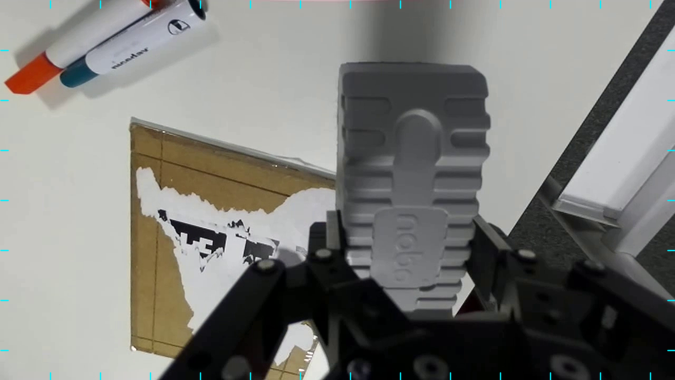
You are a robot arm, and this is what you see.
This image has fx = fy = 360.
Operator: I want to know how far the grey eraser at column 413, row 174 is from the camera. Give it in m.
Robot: Around 0.141 metres.
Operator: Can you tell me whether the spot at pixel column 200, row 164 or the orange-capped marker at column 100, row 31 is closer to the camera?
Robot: The orange-capped marker at column 100, row 31 sits closer.
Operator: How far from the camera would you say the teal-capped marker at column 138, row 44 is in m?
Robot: It's about 0.244 metres away.
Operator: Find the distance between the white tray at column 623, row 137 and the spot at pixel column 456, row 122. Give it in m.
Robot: About 0.306 metres, straight-line.
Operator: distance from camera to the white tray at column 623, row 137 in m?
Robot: Somewhere near 0.340 metres.
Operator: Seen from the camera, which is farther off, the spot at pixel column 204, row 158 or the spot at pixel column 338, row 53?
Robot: The spot at pixel column 204, row 158, it's more distant.
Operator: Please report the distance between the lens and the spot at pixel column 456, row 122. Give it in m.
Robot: Looks like 0.136 metres.
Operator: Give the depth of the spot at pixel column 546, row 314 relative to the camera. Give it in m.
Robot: Roughly 0.089 metres from the viewpoint.
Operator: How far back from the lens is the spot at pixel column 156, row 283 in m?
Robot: Looks like 0.375 metres.
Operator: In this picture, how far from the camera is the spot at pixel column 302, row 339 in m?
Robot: It's roughly 0.402 metres from the lens.
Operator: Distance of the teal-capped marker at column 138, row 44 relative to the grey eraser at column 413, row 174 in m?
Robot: 0.214 metres or so.
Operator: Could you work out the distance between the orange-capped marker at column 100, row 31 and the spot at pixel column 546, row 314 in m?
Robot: Straight line: 0.294 metres.
